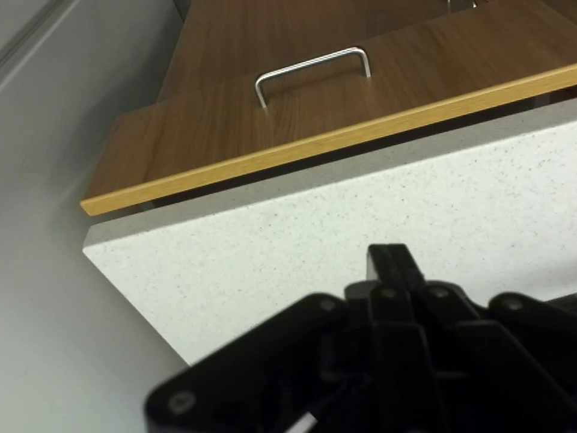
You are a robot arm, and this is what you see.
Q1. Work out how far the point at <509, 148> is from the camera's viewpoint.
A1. The point at <509, 148> sits about 34.1 cm away.

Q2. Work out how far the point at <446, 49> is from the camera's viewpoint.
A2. The point at <446, 49> sits about 40.2 cm away.

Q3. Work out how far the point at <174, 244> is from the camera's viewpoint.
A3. The point at <174, 244> sits about 40.3 cm away.

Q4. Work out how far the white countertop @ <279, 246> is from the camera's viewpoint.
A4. The white countertop @ <279, 246> sits about 40.6 cm away.

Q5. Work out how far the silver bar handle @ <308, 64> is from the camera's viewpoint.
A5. The silver bar handle @ <308, 64> sits about 43.1 cm away.

